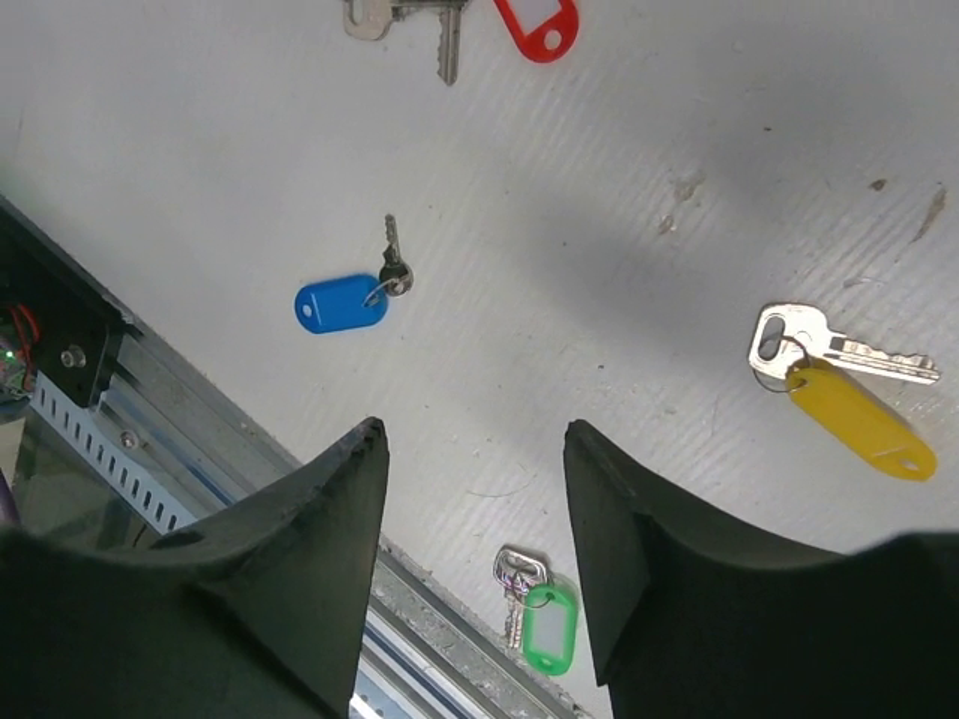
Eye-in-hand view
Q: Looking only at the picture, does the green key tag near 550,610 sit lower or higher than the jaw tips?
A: Lower
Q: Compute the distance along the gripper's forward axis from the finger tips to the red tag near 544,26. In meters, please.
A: 0.126 meters
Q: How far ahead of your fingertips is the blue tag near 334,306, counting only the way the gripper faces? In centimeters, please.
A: 9.8 centimeters
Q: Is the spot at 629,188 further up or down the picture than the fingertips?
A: Up
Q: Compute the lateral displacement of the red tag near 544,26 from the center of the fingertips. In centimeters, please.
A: 2.2 centimeters right
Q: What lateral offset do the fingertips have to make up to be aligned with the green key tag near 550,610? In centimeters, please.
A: 3.1 centimeters right
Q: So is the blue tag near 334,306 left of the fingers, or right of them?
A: Left
